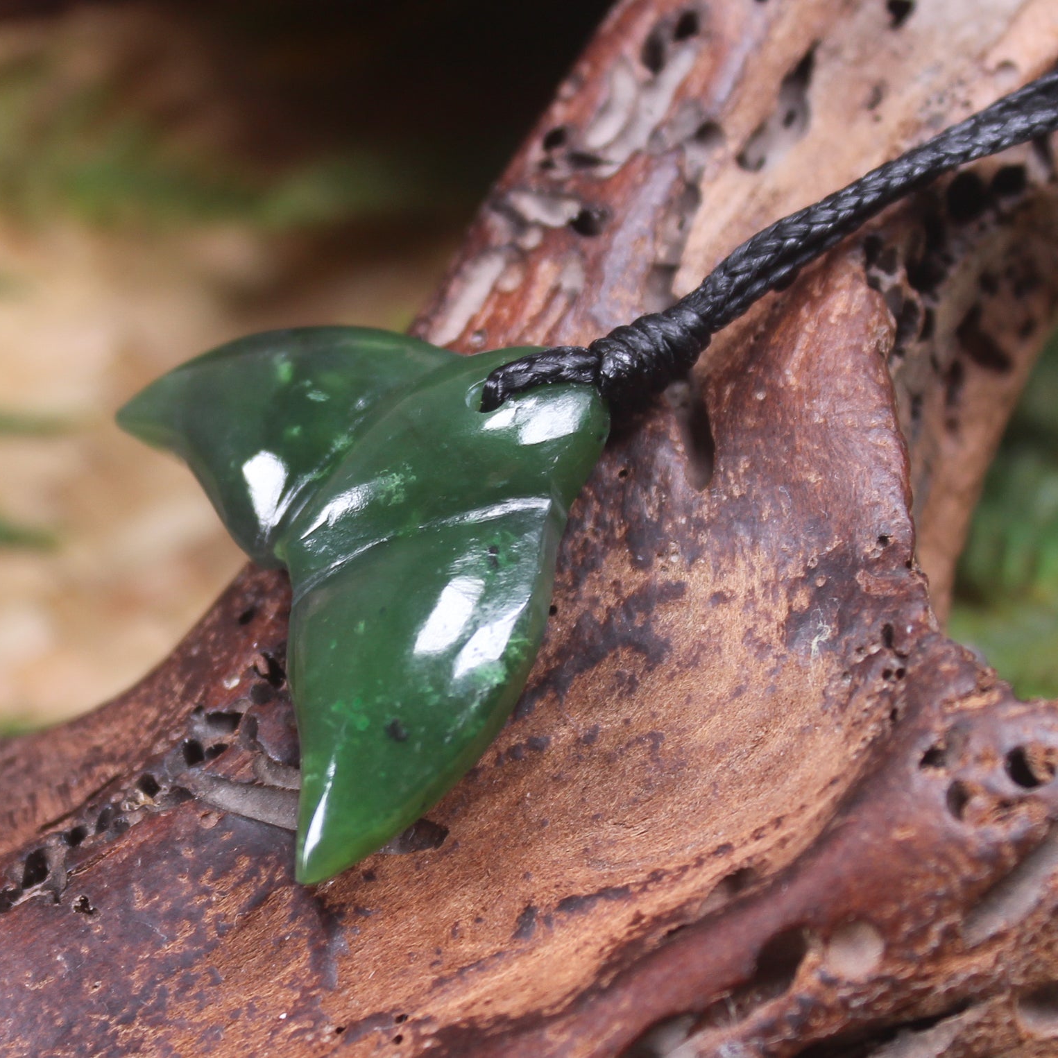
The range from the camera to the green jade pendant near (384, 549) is 107 mm.
